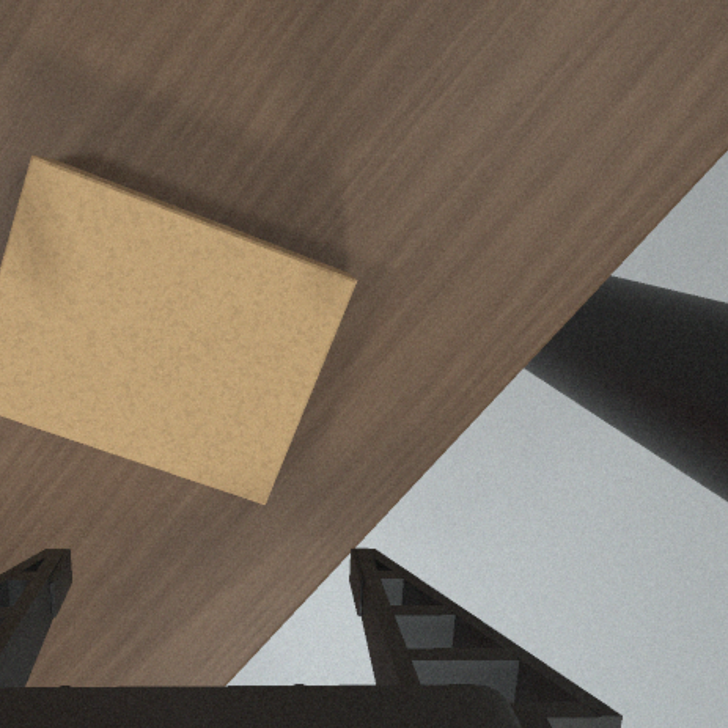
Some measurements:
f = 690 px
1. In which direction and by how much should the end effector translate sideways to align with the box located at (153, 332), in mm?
Just about 18 mm to the left.
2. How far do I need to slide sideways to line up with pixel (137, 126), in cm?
2 cm to the left, roughly.
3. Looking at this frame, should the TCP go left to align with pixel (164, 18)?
Yes
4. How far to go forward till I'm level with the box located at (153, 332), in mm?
43 mm from the fingertips.
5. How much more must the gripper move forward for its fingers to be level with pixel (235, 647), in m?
Around 0.06 m to go.
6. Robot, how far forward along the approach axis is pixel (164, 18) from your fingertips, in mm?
Around 64 mm to go.
